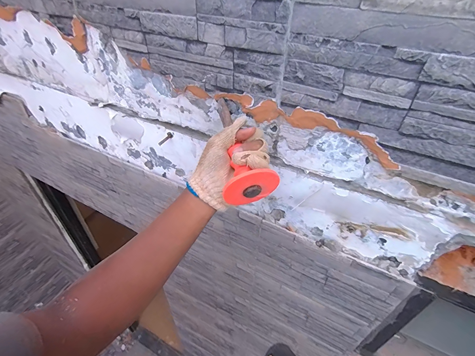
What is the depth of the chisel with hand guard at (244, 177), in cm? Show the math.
Edges: (218, 101), (278, 184)
Physical size ≈ 15.4 cm
Apparent size = √((278 − 218)² + (184 − 101)²) = 102 px
Focal length ≈ 250 px
Depth = focal length × physical size / apparent size = 250 × 15.4 / 102 = 37.7 cm
